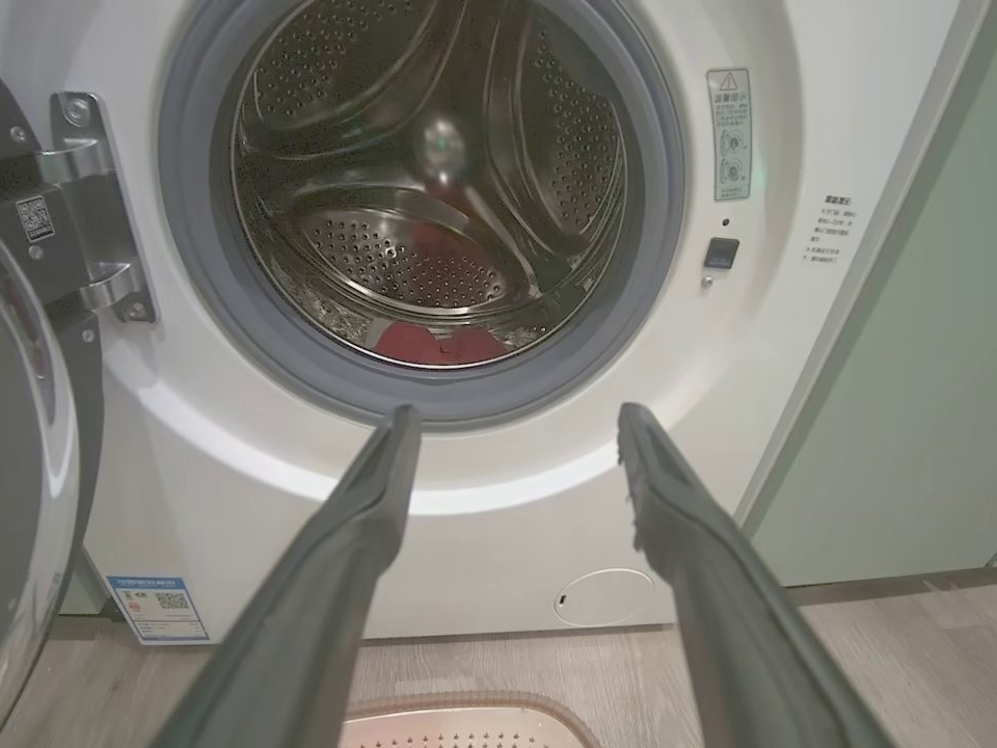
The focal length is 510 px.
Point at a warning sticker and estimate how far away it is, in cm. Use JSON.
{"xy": [728, 81], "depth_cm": 30.8}
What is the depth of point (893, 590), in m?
0.737
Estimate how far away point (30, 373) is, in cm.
19.1
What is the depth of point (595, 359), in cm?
41.0
